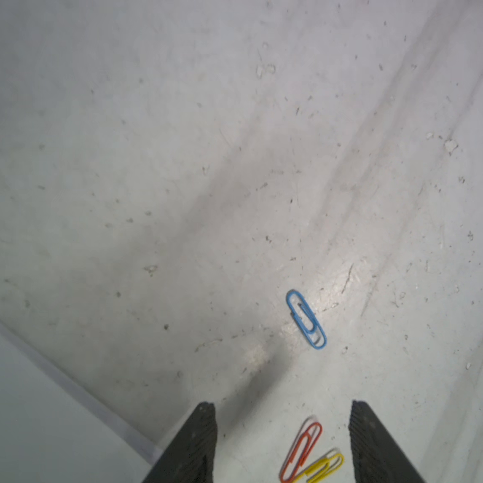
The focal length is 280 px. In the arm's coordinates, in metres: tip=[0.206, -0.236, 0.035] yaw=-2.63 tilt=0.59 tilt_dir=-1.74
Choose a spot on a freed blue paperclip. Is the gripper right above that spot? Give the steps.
Freed blue paperclip: at (318, 343)
Spot straight below the gripper: (255, 385)
Error right in the image ~ 0.030 m
Error up in the image ~ 0.012 m
Image right, in the arm's axes = (cos(yaw), sin(yaw)) = (cos(-2.63), sin(-2.63)) = (-0.872, -0.490)
Image up, in the arm's axes = (-sin(yaw), cos(yaw)) = (0.490, -0.872)
Move = error right * image right + error up * image up = 0.030 * (-0.872, -0.490) + 0.012 * (0.490, -0.872) = (-0.020, -0.025) m
Target = tip + move = (0.206, -0.236) + (-0.020, -0.025) = (0.186, -0.261) m
Distance to move = sqrt((-0.020)**2 + (-0.025)**2) = 0.032 m
Lined up (within 0.02 m)? 0.032 >= 0.02, so no
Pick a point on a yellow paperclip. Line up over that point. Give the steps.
Yellow paperclip: at (327, 464)
Spot straight below the gripper: (255, 385)
Error right in the image ~ 0.034 m
Error up in the image ~ -0.041 m
Image right, in the arm's axes = (cos(yaw), sin(yaw)) = (cos(-2.63), sin(-2.63)) = (-0.872, -0.490)
Image up, in the arm's axes = (-sin(yaw), cos(yaw)) = (0.490, -0.872)
Move = error right * image right + error up * image up = 0.034 * (-0.872, -0.490) + (-0.041) * (0.490, -0.872) = (-0.050, 0.019) m
Target = tip + move = (0.206, -0.236) + (-0.050, 0.019) = (0.156, -0.217) m
Distance to move = sqrt((-0.050)**2 + 0.019**2) = 0.053 m
Lined up before moving (within 0.02 m)? 0.053 >= 0.02, so no
